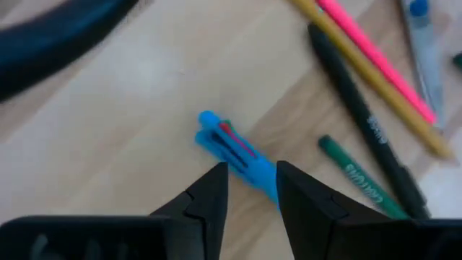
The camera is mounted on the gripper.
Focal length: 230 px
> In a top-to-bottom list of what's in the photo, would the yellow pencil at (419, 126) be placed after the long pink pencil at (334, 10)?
Yes.
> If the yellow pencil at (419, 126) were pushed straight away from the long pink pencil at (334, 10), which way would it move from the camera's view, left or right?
Right.
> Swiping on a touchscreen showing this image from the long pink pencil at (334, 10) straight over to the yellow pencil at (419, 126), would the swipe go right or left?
Right.
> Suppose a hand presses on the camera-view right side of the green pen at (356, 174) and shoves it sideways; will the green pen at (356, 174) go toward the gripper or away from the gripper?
Toward the gripper.
